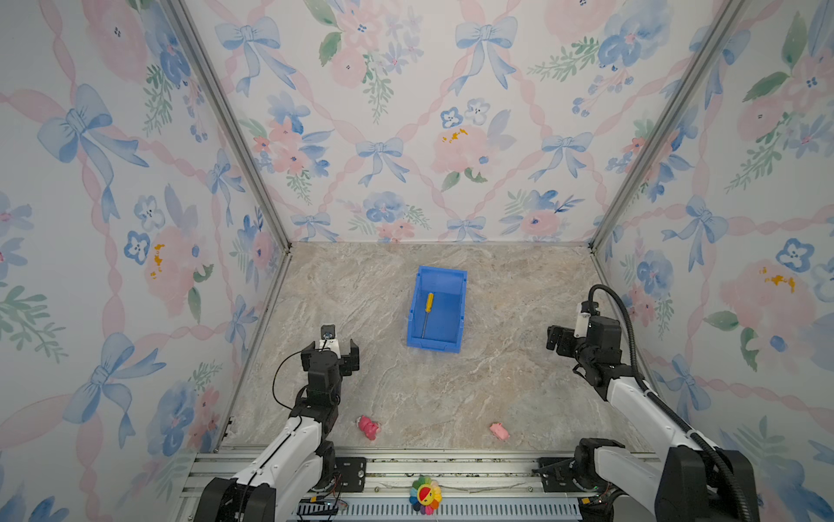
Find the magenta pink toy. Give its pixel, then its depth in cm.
(371, 429), 79.1 cm
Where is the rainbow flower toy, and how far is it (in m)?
(424, 487), 0.730 m
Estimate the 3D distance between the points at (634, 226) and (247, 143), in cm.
122.1
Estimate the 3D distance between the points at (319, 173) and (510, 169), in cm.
60.6
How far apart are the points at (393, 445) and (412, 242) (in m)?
0.702
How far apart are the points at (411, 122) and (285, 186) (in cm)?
46.6
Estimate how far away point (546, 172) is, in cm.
103.2
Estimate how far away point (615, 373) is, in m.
0.613
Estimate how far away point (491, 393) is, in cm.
88.1
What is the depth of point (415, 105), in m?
0.882
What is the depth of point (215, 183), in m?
0.853
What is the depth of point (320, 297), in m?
1.081
